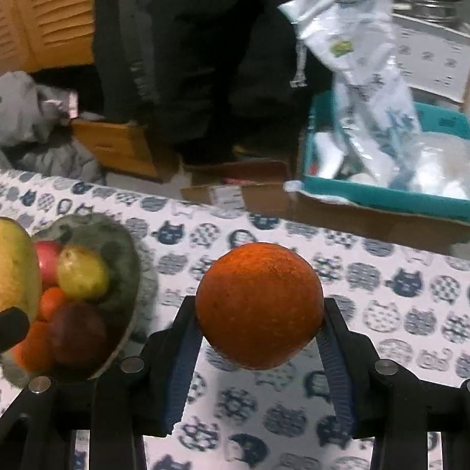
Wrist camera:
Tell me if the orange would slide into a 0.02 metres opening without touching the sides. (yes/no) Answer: No
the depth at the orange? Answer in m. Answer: Approx. 0.099 metres
